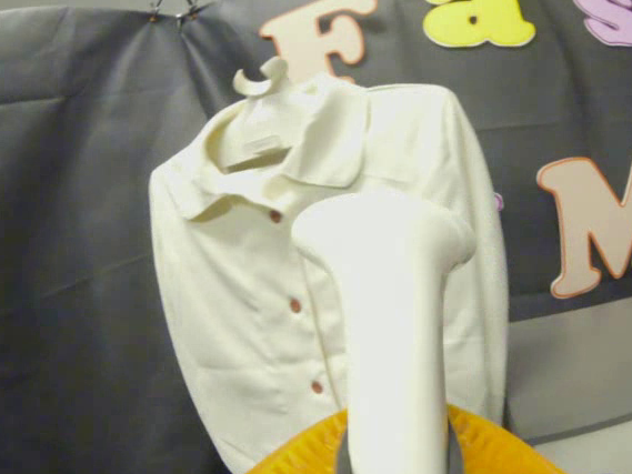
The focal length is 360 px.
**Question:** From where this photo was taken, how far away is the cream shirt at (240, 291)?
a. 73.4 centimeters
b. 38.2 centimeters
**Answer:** b.

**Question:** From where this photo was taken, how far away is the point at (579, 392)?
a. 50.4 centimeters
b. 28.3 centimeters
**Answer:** b.

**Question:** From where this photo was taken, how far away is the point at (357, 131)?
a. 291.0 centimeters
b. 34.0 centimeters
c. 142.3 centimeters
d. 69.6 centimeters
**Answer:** b.

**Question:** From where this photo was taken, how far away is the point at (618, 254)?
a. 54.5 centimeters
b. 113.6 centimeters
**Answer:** a.

